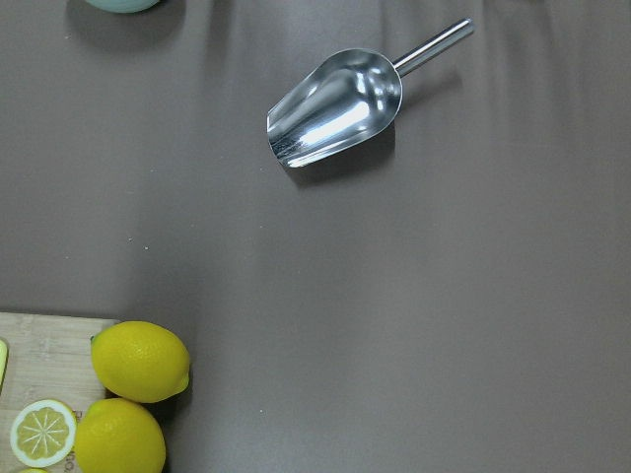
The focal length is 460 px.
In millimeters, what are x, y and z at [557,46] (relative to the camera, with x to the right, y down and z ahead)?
(279, -218, 526)

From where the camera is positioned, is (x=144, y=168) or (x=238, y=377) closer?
(x=238, y=377)

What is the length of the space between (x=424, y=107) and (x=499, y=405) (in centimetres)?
32.1

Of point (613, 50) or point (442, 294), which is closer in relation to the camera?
point (442, 294)

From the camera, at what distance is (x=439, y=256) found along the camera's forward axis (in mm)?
476

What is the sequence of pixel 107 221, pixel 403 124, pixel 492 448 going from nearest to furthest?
pixel 492 448 → pixel 107 221 → pixel 403 124

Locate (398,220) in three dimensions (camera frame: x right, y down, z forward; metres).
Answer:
(0.087, -0.016, 0.482)

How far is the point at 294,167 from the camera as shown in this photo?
1.552ft

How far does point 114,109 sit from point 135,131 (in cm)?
3.4

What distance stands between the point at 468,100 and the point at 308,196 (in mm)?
212

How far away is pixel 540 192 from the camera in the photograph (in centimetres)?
49.2

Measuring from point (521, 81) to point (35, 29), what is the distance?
0.550m

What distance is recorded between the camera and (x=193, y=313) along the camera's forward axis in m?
0.456

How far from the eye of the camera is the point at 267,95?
1.652 feet

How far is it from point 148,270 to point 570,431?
449mm

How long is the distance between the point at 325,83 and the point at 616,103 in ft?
1.094

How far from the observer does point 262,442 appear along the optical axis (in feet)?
1.428

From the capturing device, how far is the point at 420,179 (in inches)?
19.31

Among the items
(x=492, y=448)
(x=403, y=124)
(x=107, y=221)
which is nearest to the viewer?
(x=492, y=448)

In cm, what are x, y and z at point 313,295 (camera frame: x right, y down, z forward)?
(-0.4, 6.1, 46.4)

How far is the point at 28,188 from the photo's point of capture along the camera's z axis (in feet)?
1.559

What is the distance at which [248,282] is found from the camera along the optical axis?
0.464m

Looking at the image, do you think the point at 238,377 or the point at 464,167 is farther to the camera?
the point at 464,167
